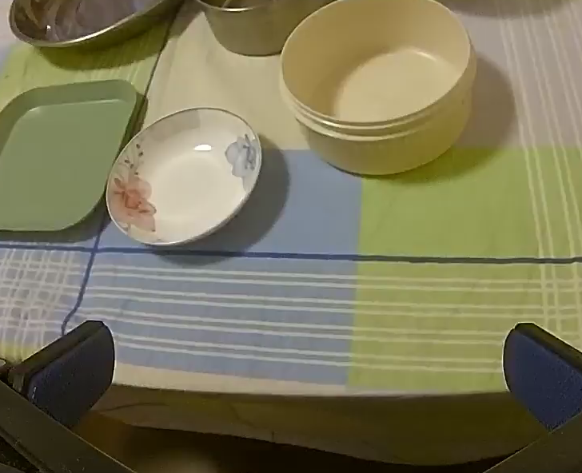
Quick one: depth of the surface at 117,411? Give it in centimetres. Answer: 35
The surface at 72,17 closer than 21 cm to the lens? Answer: nope
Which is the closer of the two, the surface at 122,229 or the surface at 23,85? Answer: surface at 122,229
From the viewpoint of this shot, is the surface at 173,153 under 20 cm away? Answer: nope
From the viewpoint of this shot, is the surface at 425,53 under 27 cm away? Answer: nope
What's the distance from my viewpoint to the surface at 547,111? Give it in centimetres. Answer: 34
